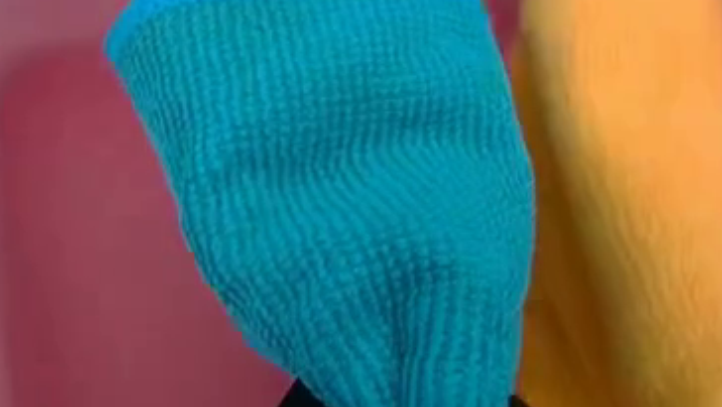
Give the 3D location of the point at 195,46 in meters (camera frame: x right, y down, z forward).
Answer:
(-0.024, -0.022, 0.093)

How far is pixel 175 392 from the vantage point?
0.148m

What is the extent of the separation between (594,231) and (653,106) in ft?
0.076

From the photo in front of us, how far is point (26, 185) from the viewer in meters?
0.157

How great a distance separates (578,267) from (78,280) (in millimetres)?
115

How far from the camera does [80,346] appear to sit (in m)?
0.148

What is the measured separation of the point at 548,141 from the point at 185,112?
0.058 metres

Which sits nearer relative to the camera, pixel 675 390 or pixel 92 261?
pixel 675 390

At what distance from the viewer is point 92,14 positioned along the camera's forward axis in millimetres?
171

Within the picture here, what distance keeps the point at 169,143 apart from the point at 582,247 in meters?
0.066

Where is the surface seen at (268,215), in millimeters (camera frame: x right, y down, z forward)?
(-13, 2, 86)

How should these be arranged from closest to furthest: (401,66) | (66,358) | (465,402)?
(465,402) < (401,66) < (66,358)

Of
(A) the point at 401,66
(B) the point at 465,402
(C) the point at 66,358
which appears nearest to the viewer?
(B) the point at 465,402

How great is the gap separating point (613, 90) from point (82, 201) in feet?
0.401

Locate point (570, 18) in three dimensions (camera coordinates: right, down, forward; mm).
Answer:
(34, -30, 110)

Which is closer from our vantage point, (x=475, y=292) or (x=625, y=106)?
(x=475, y=292)

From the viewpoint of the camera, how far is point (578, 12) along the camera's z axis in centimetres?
11.0

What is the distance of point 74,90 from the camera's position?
0.540 feet

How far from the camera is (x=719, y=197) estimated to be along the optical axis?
0.348 ft

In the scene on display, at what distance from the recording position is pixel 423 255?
8.2 cm

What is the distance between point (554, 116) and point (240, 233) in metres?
0.056

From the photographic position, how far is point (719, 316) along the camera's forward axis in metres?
0.099

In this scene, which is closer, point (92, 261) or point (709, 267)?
point (709, 267)
